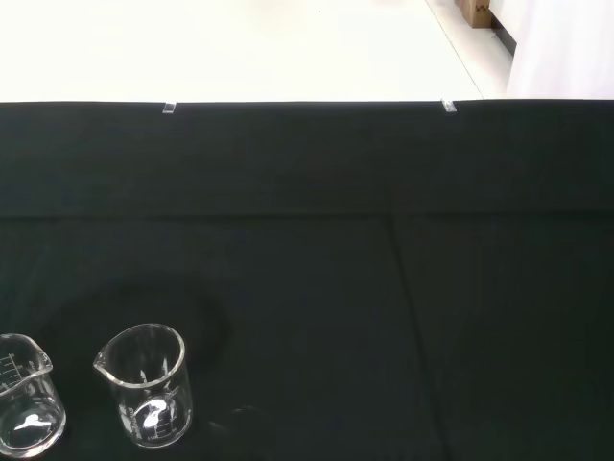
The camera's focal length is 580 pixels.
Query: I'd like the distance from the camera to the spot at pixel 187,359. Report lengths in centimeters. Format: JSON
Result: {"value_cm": 60.7}
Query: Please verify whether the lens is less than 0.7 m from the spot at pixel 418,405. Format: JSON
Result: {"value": true}
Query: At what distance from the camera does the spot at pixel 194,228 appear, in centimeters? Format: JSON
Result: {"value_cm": 76.7}
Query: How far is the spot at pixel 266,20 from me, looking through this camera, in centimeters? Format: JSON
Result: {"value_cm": 207.0}
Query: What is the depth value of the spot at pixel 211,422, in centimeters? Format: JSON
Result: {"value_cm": 55.3}
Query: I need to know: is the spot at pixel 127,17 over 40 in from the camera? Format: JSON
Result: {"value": true}
